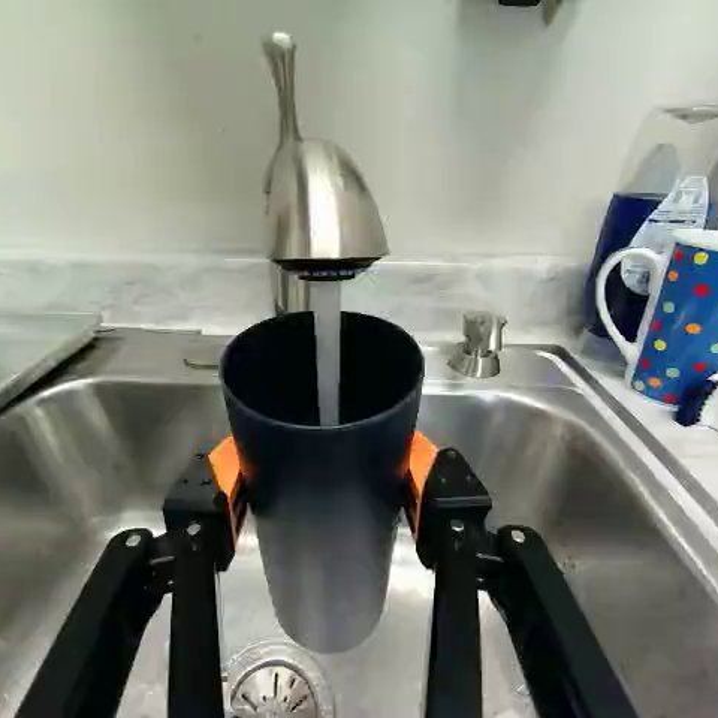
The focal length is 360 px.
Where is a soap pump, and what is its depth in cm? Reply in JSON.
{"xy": [480, 340], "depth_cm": 36.1}
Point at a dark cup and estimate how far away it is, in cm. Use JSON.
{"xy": [331, 554], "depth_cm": 13.6}
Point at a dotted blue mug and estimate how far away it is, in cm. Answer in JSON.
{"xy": [711, 314], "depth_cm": 27.9}
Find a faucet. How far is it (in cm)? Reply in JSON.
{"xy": [322, 210], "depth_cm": 13.8}
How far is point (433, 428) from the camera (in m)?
0.368
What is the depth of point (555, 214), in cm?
40.2
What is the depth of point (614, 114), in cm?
34.7
